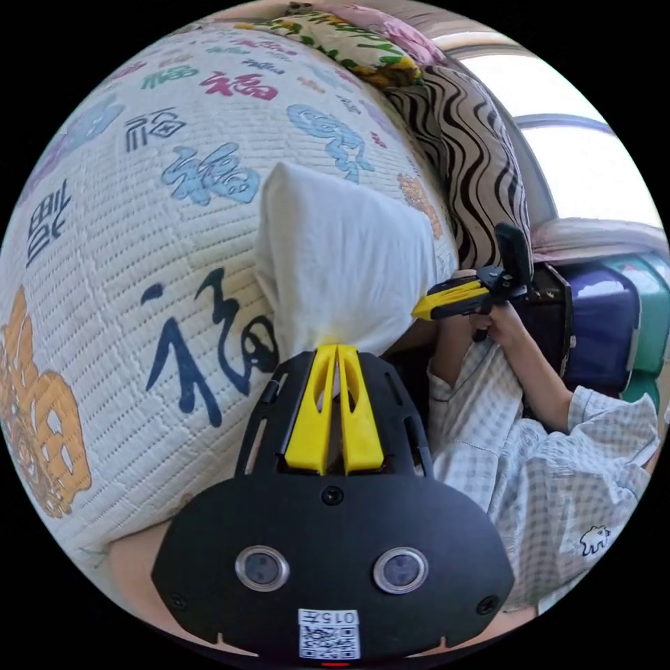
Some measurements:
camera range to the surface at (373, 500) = 4.4 centimeters
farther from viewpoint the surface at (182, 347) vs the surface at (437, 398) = The surface at (437, 398)
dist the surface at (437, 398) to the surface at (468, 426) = 9.8 centimeters
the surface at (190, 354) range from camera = 10.1 centimeters
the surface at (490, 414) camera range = 23.0 centimeters
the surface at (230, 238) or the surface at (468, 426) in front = The surface at (230, 238)
